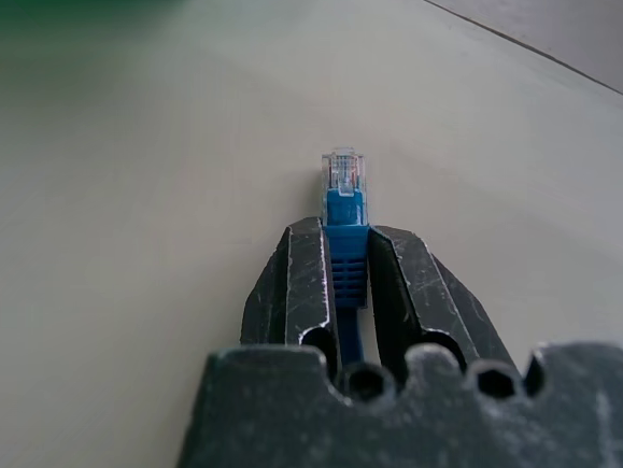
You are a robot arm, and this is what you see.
Query: Distance from the point at column 354, row 237 to the point at column 470, row 241? (Unit: cm) A rough figure will do. Just the number.
Result: 3
Query: Distance from the point at column 520, row 456 to the point at column 314, row 131? (Unit: cm) A rough figure will do. Just the number.
Result: 9
Query: Distance from the point at column 208, row 277 to the point at column 590, row 416? (Unit: cm) A rough figure will do. Just the number.
Result: 7
Query: As seen in the photo, which lies farther from the camera: the point at column 590, row 416 or the point at column 208, row 277?
Result: point at column 208, row 277
Query: Report the depth value at the point at column 438, row 159. (Unit: cm) A rough figure will do. Just the number.
Result: 12
